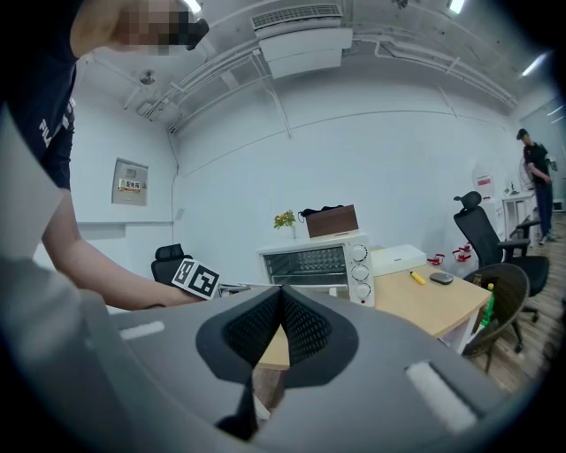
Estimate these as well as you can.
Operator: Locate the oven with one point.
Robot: column 322, row 263
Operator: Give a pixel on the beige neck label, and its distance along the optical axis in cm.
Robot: The camera can't see the beige neck label from here.
